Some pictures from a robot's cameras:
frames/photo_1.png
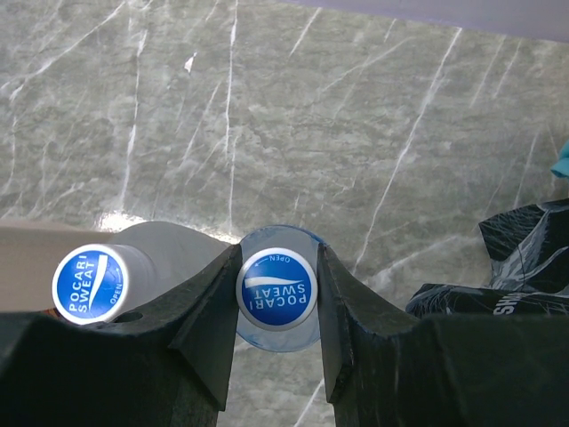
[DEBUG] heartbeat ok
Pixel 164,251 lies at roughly 15.8 cm from the camera.
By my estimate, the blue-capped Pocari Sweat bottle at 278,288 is 12.2 cm from the camera.
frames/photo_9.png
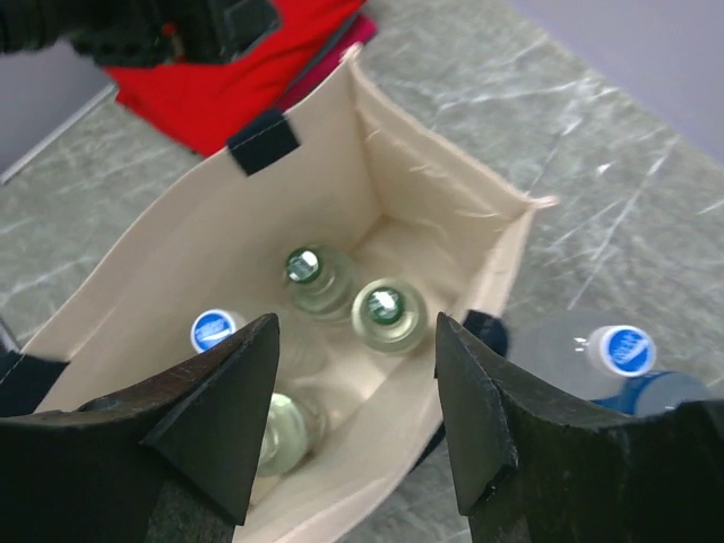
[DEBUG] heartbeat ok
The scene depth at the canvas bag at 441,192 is 27.0 cm.
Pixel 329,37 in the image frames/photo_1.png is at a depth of 36.8 cm.
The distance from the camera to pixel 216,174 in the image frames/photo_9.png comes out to 25.4 cm.
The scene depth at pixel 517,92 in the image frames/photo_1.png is 35.0 cm.
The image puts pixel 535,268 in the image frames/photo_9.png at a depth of 47.5 cm.
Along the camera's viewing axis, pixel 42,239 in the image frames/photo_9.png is 53.5 cm out.
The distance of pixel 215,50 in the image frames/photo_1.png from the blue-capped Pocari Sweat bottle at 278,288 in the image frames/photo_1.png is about 32.7 cm.
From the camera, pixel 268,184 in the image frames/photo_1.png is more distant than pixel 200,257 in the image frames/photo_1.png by 15.7 cm.
